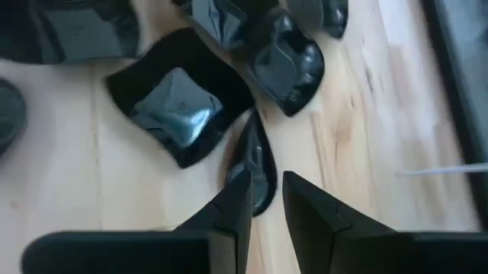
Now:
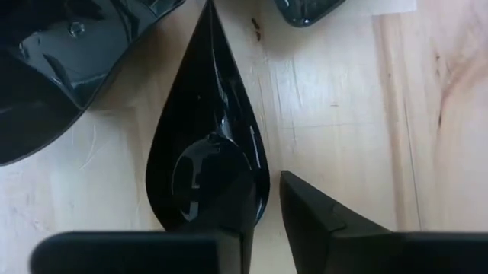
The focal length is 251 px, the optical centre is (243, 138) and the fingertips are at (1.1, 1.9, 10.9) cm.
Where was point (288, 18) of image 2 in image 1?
[285, 113]
